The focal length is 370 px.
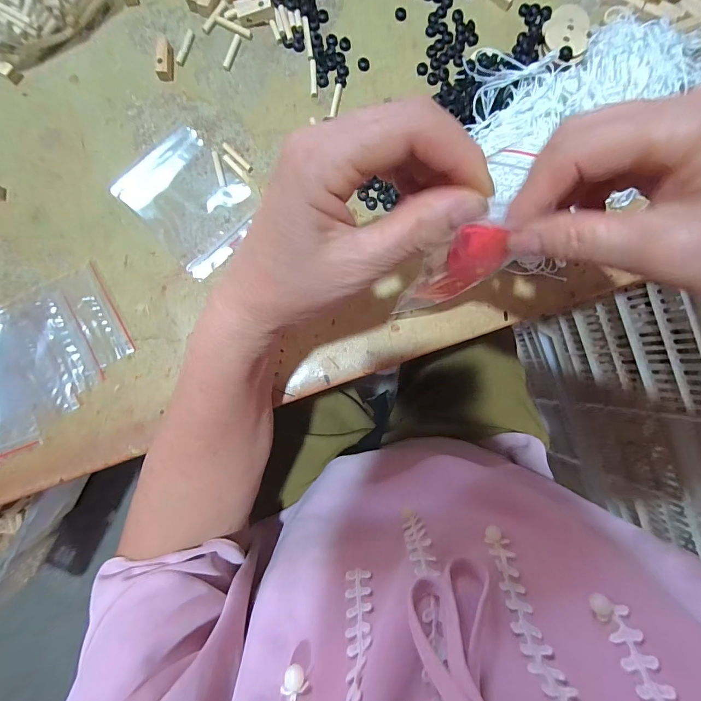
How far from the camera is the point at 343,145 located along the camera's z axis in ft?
0.443

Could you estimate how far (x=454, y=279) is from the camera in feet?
0.731

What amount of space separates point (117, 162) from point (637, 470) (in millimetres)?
812

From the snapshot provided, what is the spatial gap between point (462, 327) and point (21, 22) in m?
0.429

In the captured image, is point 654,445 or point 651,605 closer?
point 651,605

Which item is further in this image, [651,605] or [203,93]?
[203,93]

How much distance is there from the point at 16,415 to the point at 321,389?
236 mm

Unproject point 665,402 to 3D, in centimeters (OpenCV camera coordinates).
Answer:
(44.4, 7.4, 51.5)

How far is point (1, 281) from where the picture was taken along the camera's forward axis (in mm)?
291

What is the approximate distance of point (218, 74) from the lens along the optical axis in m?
0.308

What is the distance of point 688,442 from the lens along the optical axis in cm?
49.6

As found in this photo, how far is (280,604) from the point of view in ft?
0.727

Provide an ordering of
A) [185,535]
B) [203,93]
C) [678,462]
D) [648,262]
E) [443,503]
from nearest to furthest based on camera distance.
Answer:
[648,262] < [185,535] < [443,503] < [203,93] < [678,462]

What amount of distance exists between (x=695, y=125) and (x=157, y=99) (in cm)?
35.7

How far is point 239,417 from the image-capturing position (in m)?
0.219

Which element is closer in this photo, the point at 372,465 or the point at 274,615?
the point at 274,615

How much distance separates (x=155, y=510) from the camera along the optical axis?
24.6 cm

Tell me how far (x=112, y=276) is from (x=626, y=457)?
0.776 metres

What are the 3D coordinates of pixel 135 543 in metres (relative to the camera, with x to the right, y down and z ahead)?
(-0.150, 0.134, 0.254)

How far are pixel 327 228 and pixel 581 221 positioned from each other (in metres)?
0.108

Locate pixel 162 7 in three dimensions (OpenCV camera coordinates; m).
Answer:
(-0.159, -0.289, 0.308)

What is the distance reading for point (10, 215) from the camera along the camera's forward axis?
0.295 meters

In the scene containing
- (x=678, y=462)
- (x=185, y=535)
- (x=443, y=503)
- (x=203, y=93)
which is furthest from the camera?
(x=678, y=462)
